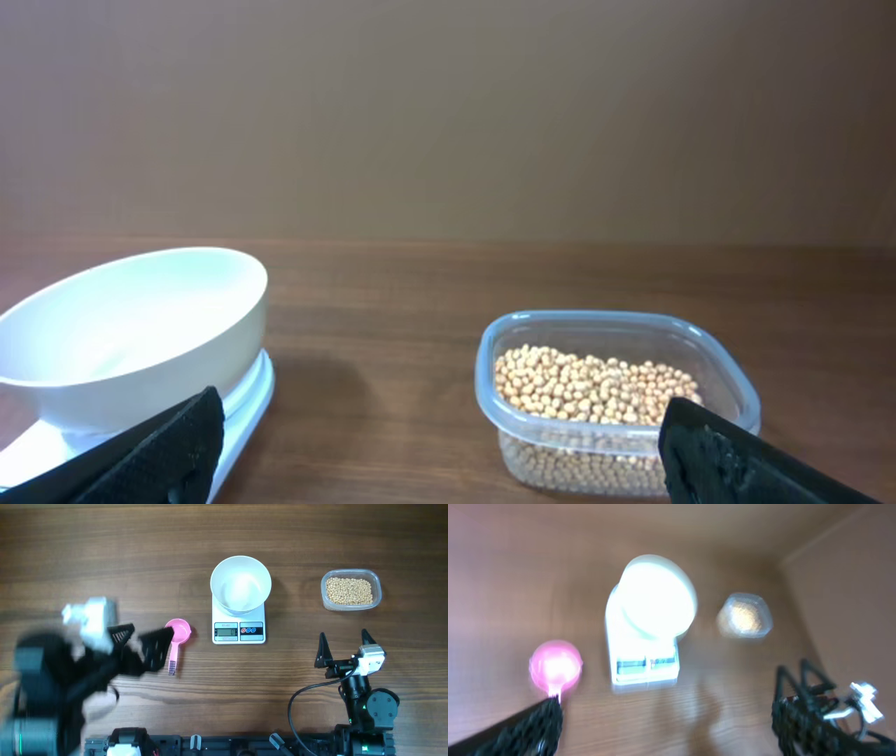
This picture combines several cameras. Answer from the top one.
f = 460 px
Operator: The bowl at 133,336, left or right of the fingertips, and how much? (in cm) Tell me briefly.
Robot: 24.9 cm left, roughly.
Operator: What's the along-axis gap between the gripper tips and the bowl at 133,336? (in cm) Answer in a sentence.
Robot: The bowl at 133,336 is 22.5 cm ahead.
